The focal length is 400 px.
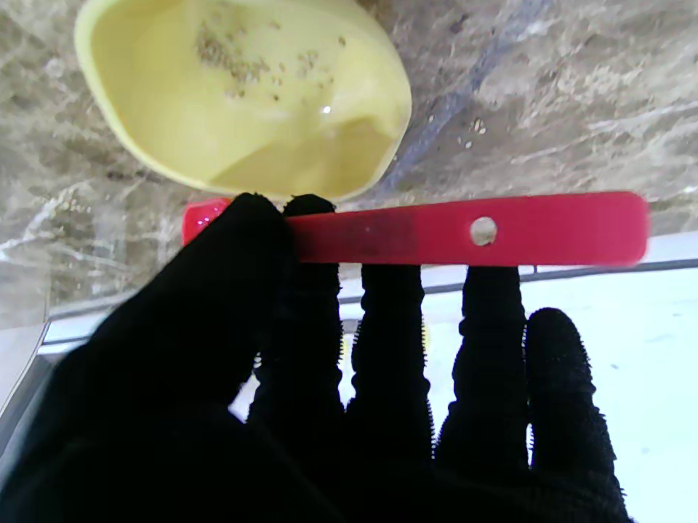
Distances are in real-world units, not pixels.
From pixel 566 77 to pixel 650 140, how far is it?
0.077 m

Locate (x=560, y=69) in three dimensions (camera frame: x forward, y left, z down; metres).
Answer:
(0.163, -0.089, -0.081)

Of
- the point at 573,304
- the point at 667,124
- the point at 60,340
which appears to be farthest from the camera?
the point at 60,340

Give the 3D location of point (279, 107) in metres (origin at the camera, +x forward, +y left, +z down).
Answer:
(0.164, 0.028, -0.062)

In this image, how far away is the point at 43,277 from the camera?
408 millimetres

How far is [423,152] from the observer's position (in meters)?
0.217

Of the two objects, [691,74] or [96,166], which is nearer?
[691,74]

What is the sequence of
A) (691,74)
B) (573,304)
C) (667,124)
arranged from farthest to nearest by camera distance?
(573,304) → (667,124) → (691,74)

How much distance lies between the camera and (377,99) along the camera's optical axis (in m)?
0.145

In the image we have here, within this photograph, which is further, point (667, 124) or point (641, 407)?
point (641, 407)

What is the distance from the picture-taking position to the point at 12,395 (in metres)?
0.591

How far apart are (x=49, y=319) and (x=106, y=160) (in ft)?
1.588

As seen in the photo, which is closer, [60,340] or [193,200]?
[193,200]

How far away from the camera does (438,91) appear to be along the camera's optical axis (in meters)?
0.176

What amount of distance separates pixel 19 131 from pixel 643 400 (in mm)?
370

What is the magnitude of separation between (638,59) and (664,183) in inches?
4.75

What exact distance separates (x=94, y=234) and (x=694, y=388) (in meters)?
0.420

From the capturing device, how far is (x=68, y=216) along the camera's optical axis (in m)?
0.288

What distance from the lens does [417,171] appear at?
0.234m

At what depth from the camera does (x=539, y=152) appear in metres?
0.216

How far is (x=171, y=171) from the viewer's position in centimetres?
15.9

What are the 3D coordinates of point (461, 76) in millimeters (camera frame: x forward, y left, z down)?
(168, -48, -79)

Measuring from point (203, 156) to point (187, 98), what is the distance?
0.89 inches
